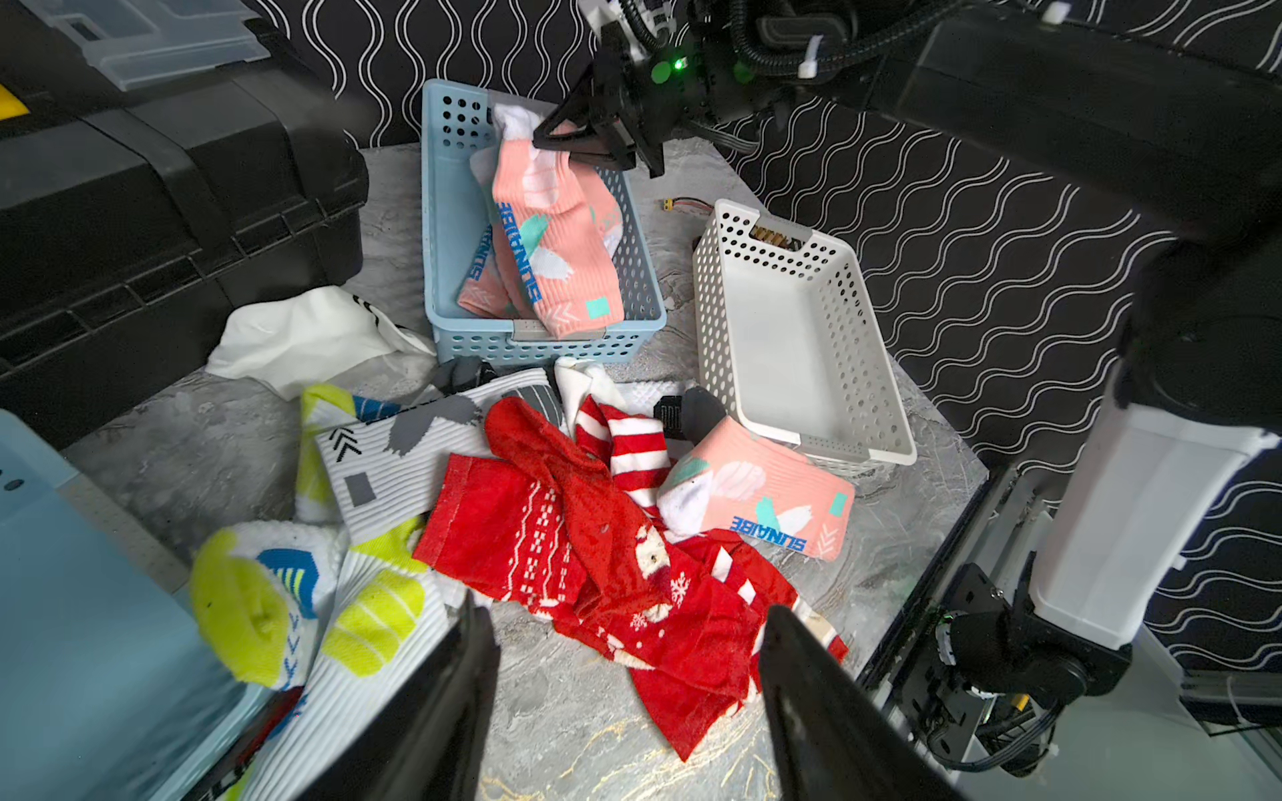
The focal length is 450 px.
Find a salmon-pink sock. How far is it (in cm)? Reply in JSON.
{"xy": [545, 215], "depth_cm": 41.6}
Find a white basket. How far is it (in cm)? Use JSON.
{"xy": [794, 362], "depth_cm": 57.6}
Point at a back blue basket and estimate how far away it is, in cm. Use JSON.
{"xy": [505, 343], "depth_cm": 39.4}
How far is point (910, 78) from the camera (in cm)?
26.4
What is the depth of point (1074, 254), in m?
0.507
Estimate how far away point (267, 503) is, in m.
0.323
